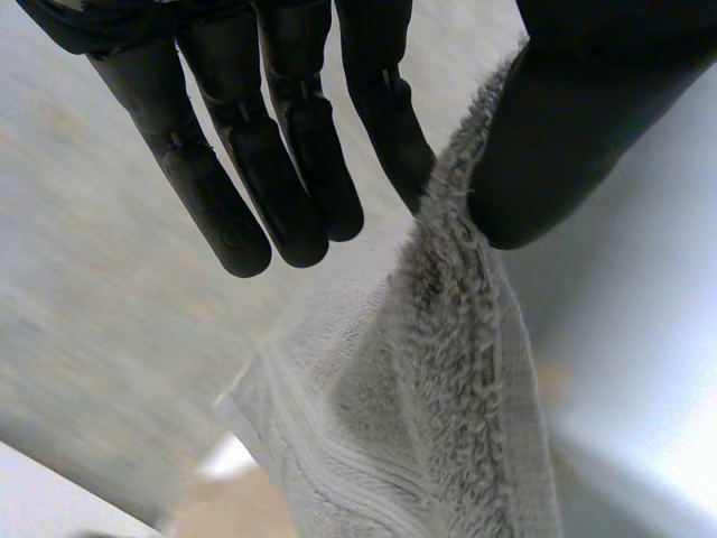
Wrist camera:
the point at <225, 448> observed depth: 23.5 inches
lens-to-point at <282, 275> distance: 23.5 inches
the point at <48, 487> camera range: 20.0 inches
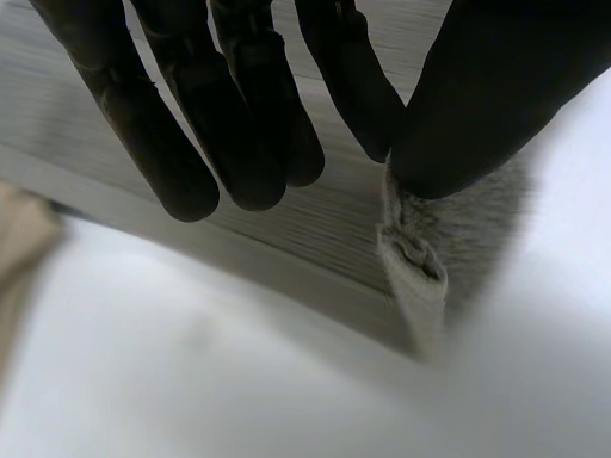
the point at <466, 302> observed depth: 7.7 inches
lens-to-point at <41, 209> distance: 10.7 inches
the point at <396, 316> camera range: 8.0 inches
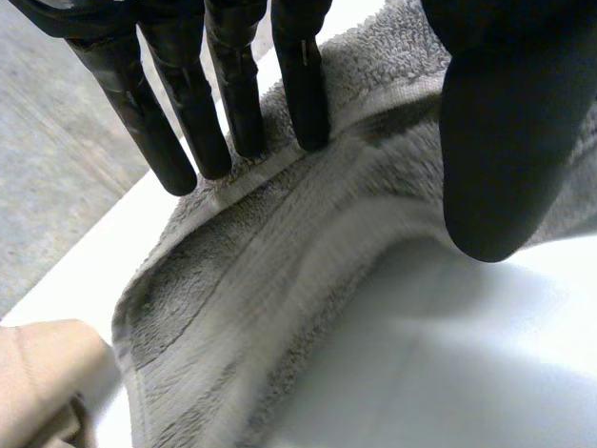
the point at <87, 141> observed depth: 21.2 inches
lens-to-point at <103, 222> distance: 21.3 inches
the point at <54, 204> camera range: 20.3 inches
